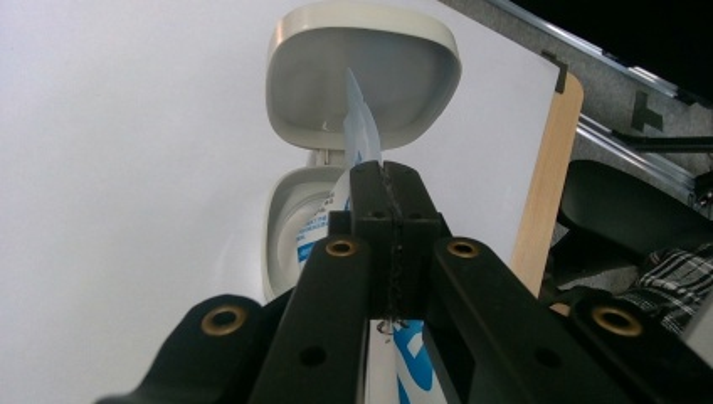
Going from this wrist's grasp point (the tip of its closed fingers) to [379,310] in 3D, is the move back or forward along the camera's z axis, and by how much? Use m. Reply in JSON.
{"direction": "back", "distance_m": 0.022}

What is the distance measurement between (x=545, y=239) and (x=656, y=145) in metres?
1.28

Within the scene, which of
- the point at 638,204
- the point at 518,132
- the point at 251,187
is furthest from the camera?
the point at 638,204

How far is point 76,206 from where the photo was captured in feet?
0.81

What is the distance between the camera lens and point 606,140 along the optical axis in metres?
1.27

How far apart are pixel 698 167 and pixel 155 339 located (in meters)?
1.80

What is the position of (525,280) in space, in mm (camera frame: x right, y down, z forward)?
(145, 67, 313)

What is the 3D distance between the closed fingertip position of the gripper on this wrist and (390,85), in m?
0.07

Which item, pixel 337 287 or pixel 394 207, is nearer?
pixel 337 287

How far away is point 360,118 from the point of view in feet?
0.48

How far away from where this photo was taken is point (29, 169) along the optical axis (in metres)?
0.25

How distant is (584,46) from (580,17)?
15.9 cm

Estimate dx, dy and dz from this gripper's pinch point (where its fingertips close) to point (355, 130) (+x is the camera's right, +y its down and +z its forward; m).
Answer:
(-0.010, -0.033, 0.046)

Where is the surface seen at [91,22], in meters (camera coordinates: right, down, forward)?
(-0.215, -0.146, 0.293)

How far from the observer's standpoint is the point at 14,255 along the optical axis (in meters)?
0.23

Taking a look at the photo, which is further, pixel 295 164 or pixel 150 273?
pixel 295 164

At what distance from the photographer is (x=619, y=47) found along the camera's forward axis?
4.114 feet

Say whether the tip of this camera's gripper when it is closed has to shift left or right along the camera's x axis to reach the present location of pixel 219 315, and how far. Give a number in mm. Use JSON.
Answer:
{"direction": "left", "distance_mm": 33}

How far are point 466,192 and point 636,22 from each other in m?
1.26

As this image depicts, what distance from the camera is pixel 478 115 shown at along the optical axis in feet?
1.15

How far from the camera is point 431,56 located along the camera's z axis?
13.5 centimetres

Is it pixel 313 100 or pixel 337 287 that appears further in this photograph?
pixel 313 100

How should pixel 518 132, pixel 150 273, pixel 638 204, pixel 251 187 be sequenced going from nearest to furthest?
1. pixel 150 273
2. pixel 251 187
3. pixel 518 132
4. pixel 638 204

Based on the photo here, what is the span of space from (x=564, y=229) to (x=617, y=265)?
0.262 feet

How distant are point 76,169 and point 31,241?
0.178ft

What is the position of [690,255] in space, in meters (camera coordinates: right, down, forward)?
(0.267, 0.042, 0.290)

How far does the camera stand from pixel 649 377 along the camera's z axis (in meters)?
0.05
